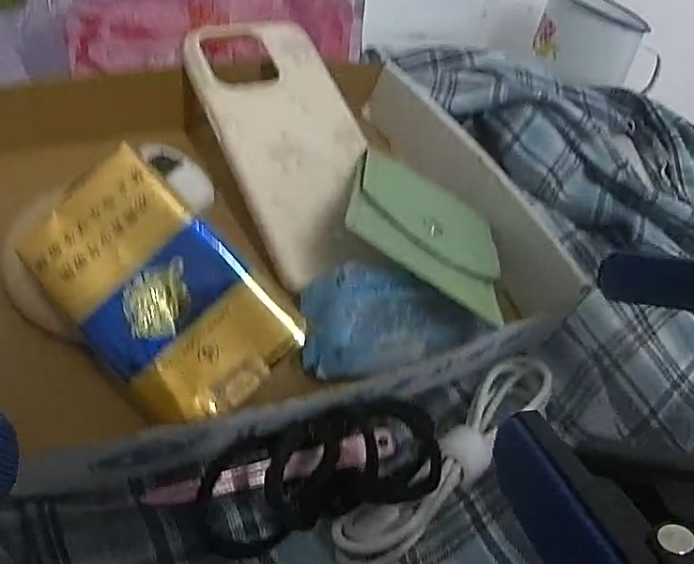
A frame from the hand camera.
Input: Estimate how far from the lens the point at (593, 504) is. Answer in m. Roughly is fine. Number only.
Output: 0.08
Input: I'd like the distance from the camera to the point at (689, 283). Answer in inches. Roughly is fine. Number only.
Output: 7
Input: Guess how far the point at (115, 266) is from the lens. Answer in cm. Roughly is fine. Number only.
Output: 17
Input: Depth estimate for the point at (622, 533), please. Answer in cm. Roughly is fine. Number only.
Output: 7
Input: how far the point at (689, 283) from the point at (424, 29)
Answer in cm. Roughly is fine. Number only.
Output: 42
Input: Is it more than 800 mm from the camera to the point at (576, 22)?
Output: no
